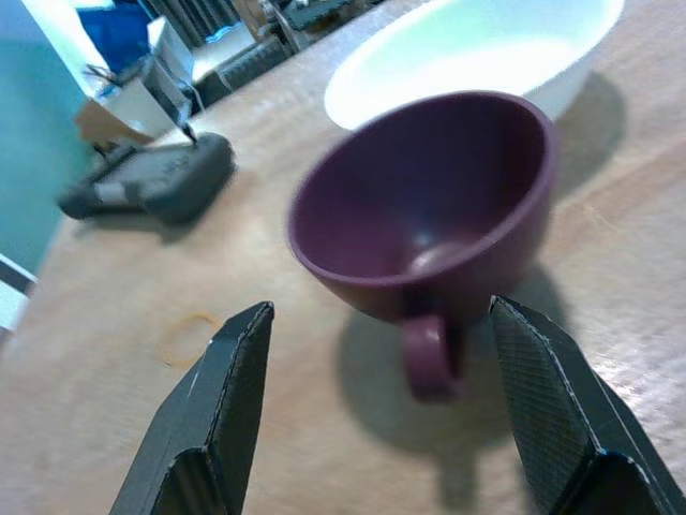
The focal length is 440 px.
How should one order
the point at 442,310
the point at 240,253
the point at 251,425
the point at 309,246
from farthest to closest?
the point at 240,253 > the point at 309,246 > the point at 442,310 > the point at 251,425

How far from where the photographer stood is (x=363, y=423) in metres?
0.179

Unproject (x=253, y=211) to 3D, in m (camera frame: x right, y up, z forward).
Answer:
(-0.074, 0.036, 0.335)

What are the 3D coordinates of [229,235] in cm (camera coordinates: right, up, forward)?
(-9.0, 1.7, 32.6)

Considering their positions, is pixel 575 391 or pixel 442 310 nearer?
pixel 575 391

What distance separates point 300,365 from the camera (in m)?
0.214

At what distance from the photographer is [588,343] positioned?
0.158 m

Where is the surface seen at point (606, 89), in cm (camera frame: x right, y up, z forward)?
(14.4, 9.5, 24.1)

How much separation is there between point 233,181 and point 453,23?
0.218 m

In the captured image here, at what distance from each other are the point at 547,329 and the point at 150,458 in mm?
75

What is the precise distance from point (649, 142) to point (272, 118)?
33.7 cm

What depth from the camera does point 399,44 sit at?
12.01 inches

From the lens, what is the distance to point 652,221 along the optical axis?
0.175 meters

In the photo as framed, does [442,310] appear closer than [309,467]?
Yes

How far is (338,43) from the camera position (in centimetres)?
50.2

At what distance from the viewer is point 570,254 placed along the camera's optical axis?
184 millimetres

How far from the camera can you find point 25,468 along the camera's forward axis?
0.826 ft

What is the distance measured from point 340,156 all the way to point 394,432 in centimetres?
11.9

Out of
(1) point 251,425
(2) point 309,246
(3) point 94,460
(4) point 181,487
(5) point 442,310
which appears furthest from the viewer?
(3) point 94,460

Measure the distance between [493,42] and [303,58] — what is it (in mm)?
280

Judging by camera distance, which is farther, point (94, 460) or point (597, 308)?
point (94, 460)

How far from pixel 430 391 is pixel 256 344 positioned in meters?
0.062

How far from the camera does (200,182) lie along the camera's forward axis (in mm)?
367
